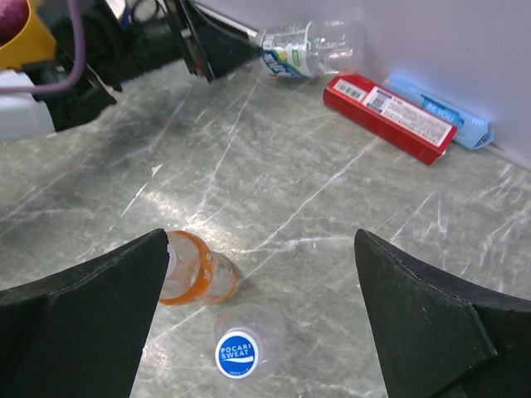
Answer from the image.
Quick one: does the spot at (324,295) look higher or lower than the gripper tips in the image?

Lower.

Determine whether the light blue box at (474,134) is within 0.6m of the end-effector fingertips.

Yes.

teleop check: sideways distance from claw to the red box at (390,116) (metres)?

Right 0.169m.

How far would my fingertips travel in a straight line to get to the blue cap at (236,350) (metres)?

0.108m.

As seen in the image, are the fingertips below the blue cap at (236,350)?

No.

